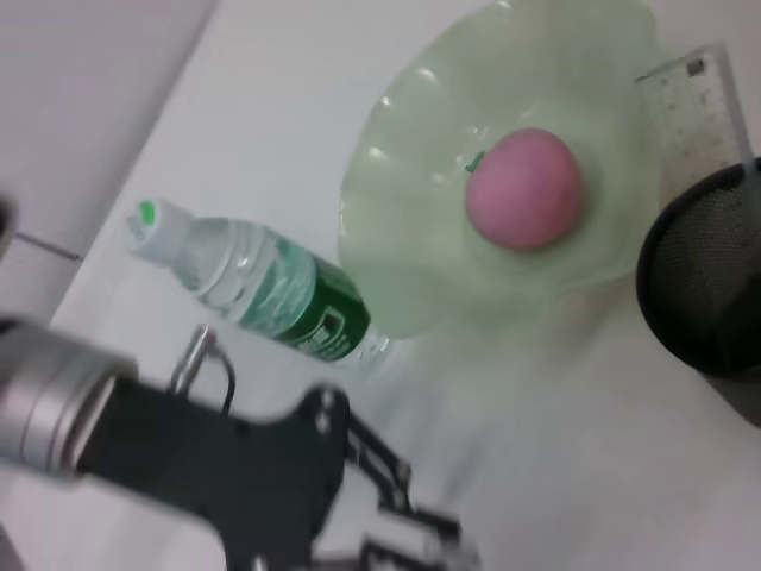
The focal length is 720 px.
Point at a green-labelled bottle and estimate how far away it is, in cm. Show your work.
Pixel: (275, 292)
Edges: (224, 318), (272, 230)
Span in pixels = √((272 − 224)² + (318 − 230)²) = 100 px
True span ≈ 5.5 cm
Distance from the camera = focal length × true span ÷ span in pixels = 720 × 5.5 ÷ 100 = 39.6 cm
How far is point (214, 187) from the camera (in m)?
0.66
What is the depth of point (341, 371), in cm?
48.4
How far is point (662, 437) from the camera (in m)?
0.34
